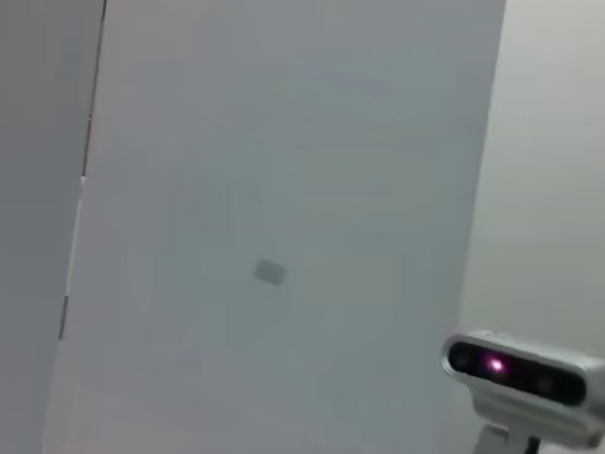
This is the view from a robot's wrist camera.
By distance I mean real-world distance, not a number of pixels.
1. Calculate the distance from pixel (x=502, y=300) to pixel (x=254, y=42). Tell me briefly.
Around 925 mm.
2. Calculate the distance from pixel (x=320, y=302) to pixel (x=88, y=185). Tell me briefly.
Around 258 mm.
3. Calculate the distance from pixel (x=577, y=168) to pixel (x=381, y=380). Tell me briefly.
Around 879 mm.
